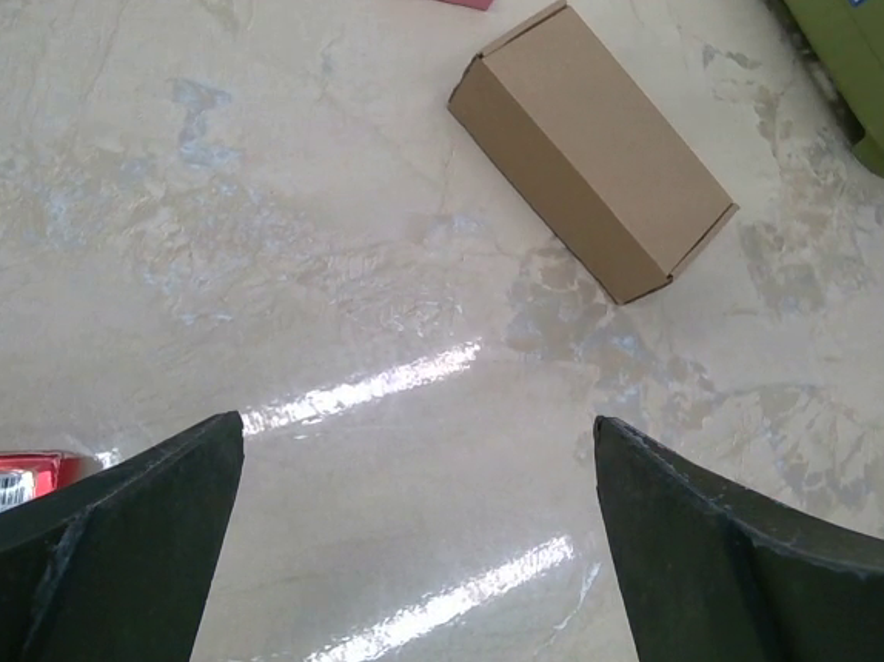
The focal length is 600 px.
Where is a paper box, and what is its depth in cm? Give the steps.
Position in the image: (593, 147)
Endpoints: (495, 40), (681, 262)
Apparent size = √((681 - 495)² + (262 - 40)²) = 290 px
Real size ≈ 17.6 cm
Depth = focal length × real size / apparent size = 600 × 17.6 / 290 = 36.4 cm
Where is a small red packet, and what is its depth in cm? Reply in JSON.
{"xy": [2, 484], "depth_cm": 22.8}
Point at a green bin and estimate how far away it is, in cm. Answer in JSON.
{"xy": [853, 46], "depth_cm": 51.1}
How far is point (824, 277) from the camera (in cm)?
49.2
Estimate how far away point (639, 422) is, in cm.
38.8
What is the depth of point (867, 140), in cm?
53.7
